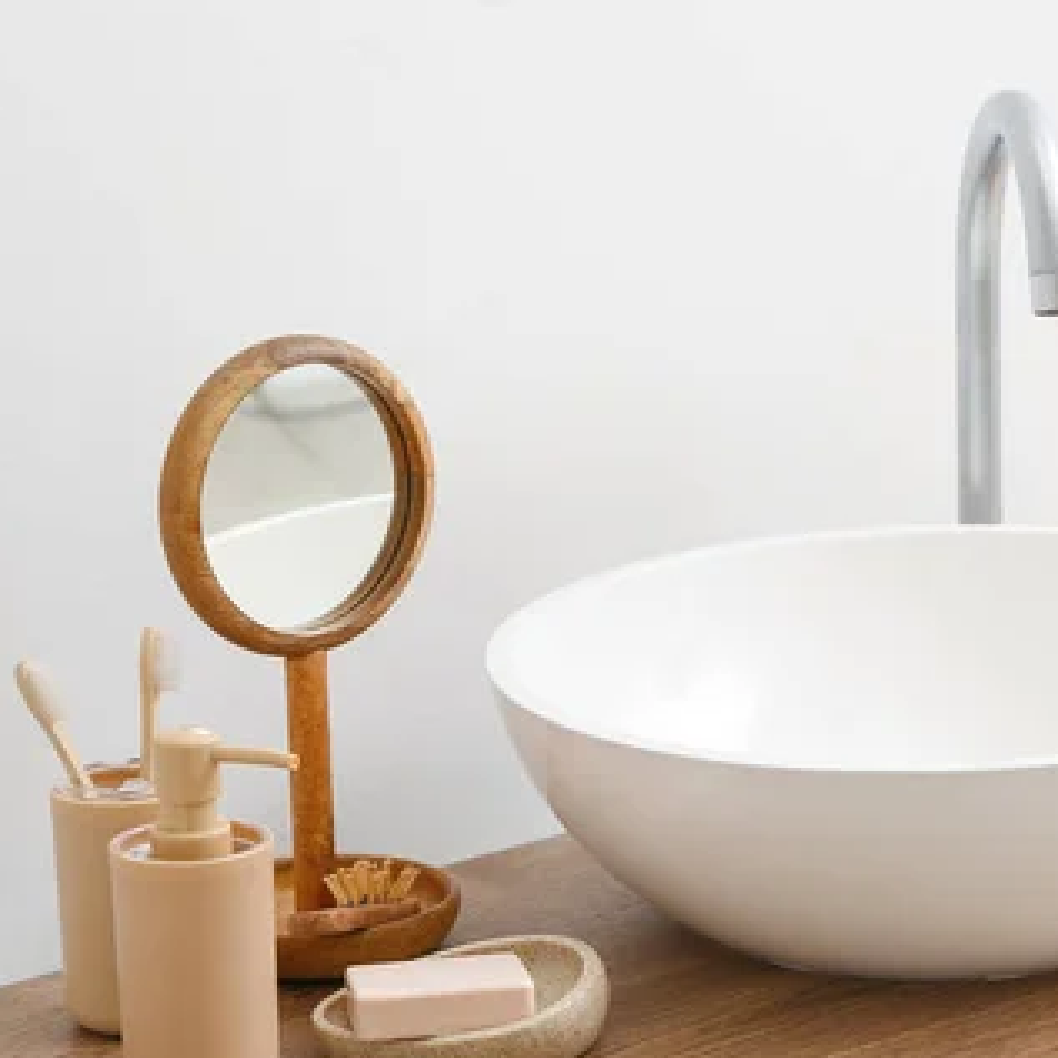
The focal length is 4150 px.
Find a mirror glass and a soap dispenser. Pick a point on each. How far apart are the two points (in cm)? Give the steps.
Mirror glass: pixel (298, 495), depth ≈ 189.6 cm
Soap dispenser: pixel (198, 932), depth ≈ 174.7 cm
Offset across the image ≈ 19.2 cm
Depth offset = 189.6 - 174.7 = 14.9 cm
Total distance = √(offset across the image² + depth offset²) = √(19.2² + 14.9²) = 24.3 cm
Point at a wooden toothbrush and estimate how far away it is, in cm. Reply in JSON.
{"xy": [155, 689], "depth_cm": 184.5}
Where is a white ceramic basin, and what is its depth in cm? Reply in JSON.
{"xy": [936, 735], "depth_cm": 221.1}
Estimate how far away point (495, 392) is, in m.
2.242
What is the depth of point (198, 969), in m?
1.750
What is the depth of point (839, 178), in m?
2.400
